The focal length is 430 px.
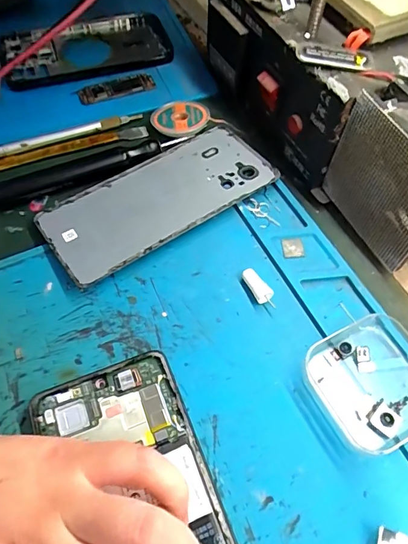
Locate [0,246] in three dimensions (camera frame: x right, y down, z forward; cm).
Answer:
(-13.4, -1.7, 28.5)

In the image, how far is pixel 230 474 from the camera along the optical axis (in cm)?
21.7

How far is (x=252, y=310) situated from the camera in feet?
0.864

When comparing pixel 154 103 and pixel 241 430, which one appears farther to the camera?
pixel 154 103

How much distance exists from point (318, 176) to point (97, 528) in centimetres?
24.0

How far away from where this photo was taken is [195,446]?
217mm

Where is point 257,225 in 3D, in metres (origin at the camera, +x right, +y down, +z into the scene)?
(0.037, -0.032, 0.294)

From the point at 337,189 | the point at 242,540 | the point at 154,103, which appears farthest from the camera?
the point at 154,103

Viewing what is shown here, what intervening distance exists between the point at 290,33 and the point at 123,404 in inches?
9.31

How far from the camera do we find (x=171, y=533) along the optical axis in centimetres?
15.8

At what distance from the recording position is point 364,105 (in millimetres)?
237

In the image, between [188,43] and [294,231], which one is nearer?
[294,231]

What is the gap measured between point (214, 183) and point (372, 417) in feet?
0.584

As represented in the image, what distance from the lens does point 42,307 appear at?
0.859 ft

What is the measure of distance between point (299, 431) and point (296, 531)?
0.152 ft

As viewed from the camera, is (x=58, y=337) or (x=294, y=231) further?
(x=294, y=231)

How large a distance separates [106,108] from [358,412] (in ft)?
0.931

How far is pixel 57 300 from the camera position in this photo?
265mm

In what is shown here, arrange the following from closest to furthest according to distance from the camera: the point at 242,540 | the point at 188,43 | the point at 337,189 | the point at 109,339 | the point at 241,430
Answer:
the point at 242,540 → the point at 241,430 → the point at 109,339 → the point at 337,189 → the point at 188,43

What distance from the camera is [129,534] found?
153 millimetres

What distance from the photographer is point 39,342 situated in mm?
251

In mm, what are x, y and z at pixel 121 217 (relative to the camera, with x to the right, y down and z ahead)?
(-55, -36, 288)

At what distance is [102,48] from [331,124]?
0.776 feet
